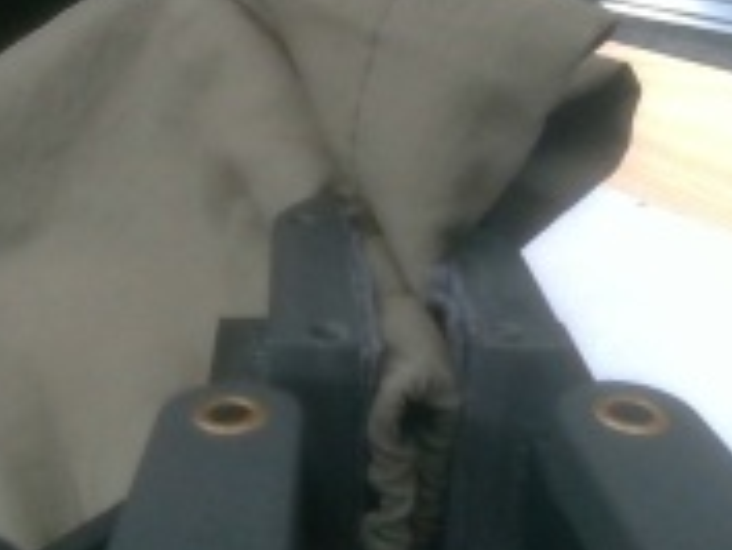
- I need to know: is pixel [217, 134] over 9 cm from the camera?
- Yes.
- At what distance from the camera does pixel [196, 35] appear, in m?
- Roughly 0.132 m from the viewpoint.
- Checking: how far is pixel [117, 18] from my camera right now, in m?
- Somewhere near 0.142 m.
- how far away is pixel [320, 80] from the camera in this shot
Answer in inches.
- Roughly 4.1 in from the viewpoint.
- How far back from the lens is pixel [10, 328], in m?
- About 0.157 m from the camera.
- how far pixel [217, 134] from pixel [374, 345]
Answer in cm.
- They're about 5.5 cm apart.
